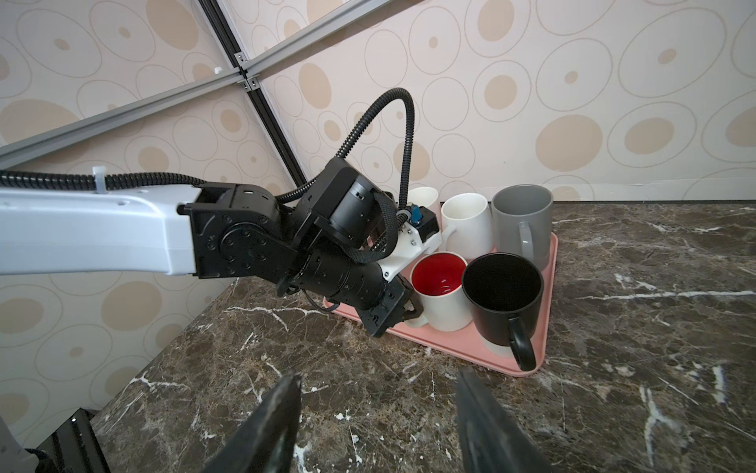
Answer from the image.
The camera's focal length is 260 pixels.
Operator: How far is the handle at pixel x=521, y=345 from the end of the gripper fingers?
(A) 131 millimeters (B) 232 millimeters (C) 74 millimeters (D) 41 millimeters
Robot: B
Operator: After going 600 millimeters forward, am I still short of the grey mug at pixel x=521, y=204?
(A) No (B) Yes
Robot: A
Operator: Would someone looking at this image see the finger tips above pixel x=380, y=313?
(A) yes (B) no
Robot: B
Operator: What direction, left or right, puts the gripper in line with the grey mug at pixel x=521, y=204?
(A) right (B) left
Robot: A
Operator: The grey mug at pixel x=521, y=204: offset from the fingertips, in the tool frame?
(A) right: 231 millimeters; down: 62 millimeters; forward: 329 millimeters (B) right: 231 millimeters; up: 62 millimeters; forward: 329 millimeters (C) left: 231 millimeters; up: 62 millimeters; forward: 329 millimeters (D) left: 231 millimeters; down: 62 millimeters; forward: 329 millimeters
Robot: A
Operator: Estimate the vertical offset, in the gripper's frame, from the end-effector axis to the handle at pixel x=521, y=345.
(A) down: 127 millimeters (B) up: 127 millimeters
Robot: A
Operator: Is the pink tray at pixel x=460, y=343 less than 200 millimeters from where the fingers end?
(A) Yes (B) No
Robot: B
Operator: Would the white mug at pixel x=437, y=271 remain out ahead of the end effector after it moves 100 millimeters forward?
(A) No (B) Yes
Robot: B
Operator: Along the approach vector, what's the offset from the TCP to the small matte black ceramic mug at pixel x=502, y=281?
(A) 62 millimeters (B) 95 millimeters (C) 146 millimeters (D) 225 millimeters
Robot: D
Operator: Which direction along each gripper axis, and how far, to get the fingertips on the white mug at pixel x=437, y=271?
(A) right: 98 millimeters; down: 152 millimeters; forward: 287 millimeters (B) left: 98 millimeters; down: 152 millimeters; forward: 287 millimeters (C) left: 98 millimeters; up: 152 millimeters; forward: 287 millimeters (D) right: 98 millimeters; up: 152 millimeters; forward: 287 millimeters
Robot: A
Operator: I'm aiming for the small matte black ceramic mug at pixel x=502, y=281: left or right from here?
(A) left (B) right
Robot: B
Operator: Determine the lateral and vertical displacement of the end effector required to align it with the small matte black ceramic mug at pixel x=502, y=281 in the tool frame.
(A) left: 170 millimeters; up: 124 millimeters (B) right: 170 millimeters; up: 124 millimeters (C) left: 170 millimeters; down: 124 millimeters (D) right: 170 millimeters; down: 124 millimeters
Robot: D
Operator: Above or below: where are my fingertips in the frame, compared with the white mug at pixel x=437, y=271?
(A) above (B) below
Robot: B
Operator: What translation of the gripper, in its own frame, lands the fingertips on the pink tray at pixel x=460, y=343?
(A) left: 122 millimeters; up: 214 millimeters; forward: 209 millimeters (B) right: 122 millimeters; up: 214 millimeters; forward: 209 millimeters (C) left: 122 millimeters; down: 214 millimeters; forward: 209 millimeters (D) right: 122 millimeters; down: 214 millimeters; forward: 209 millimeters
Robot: D
